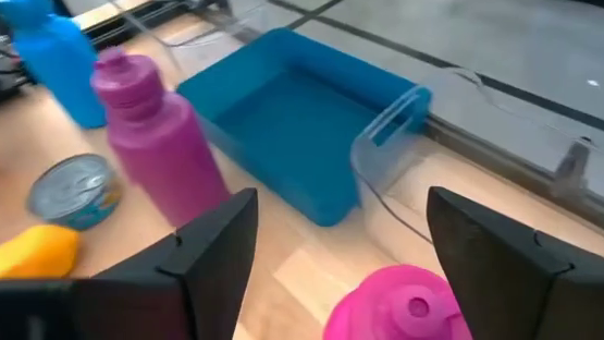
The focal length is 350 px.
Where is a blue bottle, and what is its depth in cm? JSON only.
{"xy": [52, 46], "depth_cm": 40.2}
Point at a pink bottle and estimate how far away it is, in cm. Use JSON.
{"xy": [157, 142], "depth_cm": 27.8}
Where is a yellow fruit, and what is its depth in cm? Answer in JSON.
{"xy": [36, 256], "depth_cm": 31.4}
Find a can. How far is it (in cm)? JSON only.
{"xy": [74, 192], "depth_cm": 37.9}
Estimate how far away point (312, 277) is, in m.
0.325
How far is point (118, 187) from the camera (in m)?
0.401
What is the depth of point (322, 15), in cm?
236.6
